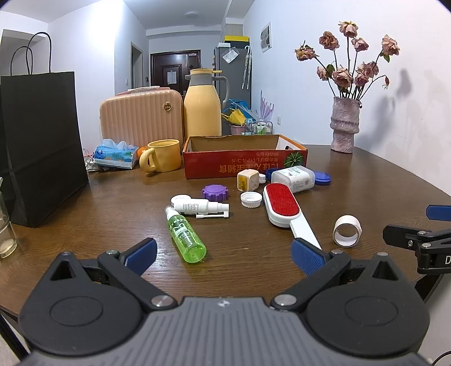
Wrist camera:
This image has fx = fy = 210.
Could you tell me the width of the green spray bottle? Give it in cm. A rough figure will do.
roughly 3 cm
Between the white nasal spray at (x=200, y=207) and the green spray bottle at (x=185, y=235), how far is it? Give it in cm. A rough figure will do.
roughly 10 cm
Determine whether the green spray bottle or the white nasal spray is closer to the camera.
the green spray bottle
